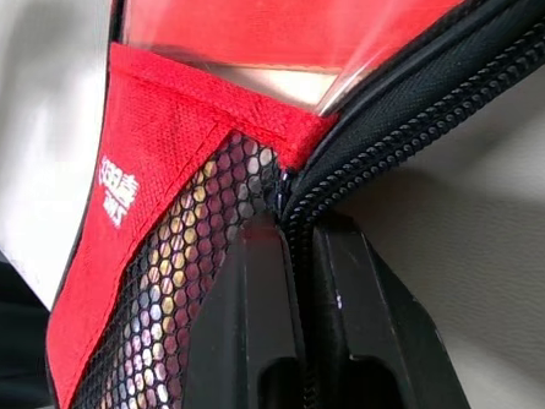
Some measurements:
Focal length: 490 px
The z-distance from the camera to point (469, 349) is 9.4 centimetres.
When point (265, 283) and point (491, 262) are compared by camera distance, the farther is point (491, 262).
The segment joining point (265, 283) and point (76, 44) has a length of 23.4 centimetres.
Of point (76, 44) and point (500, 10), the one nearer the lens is point (500, 10).
